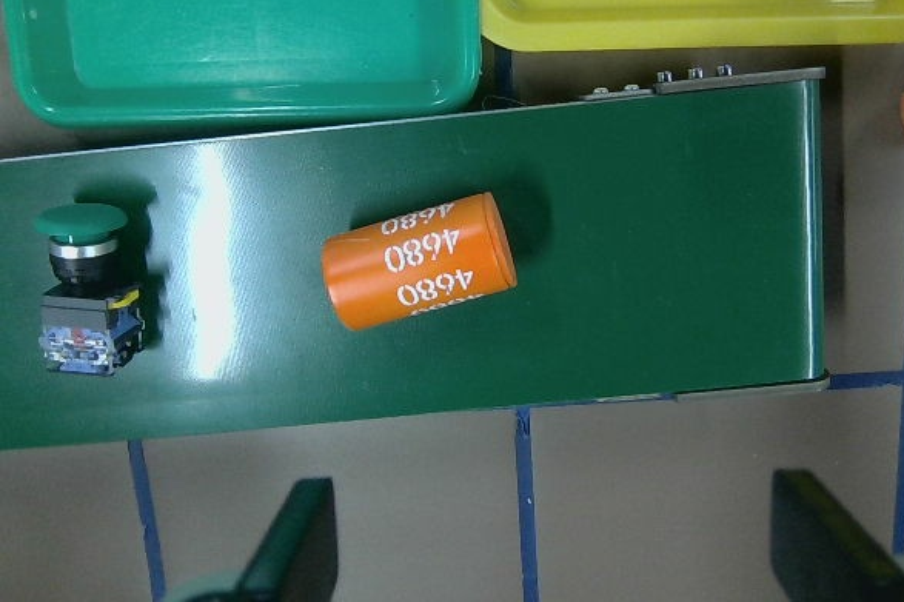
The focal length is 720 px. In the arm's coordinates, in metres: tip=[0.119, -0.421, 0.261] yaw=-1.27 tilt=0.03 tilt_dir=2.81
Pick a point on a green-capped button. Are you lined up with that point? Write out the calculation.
Green-capped button: pixel (73, 224)
Spot straight below the gripper: (527, 296)
Offset right in the image ≈ -0.210 m
Offset up in the image ≈ 0.043 m
Image right, in the arm's axes = (cos(yaw), sin(yaw)) = (cos(-1.27), sin(-1.27)) = (0.296, -0.955)
Image up, in the arm's axes = (-sin(yaw), cos(yaw)) = (0.955, 0.296)
Move = offset right × image right + offset up × image up = -0.210 × (0.296, -0.955) + 0.043 × (0.955, 0.296) = (-0.021, 0.213) m
New position = tip + move = (0.119, -0.421) + (-0.021, 0.213) = (0.098, -0.208) m
Distance to move = √((-0.021)² + 0.213²) = 0.214 m
Lined up (within 0.02 m)? 0.214 ≥ 0.02, so no
